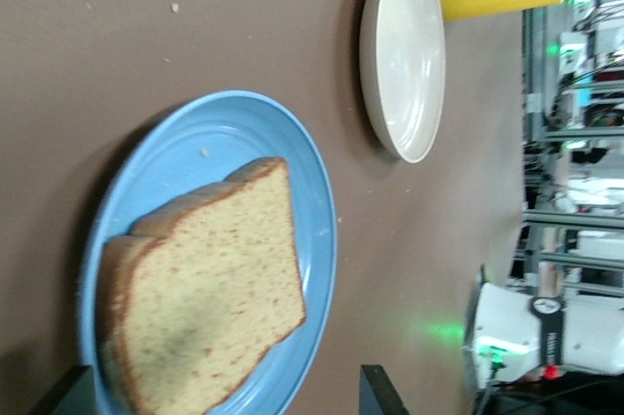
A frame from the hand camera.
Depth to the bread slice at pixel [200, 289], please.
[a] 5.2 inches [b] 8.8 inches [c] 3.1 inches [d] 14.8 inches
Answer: b
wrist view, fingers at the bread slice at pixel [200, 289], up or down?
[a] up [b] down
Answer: a
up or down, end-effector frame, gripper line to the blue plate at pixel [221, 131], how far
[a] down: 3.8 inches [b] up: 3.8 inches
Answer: b
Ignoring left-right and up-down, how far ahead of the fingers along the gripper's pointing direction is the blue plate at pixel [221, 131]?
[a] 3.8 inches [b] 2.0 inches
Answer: a
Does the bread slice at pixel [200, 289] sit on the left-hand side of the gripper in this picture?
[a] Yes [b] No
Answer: a
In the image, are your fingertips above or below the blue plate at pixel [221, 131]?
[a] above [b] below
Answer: b
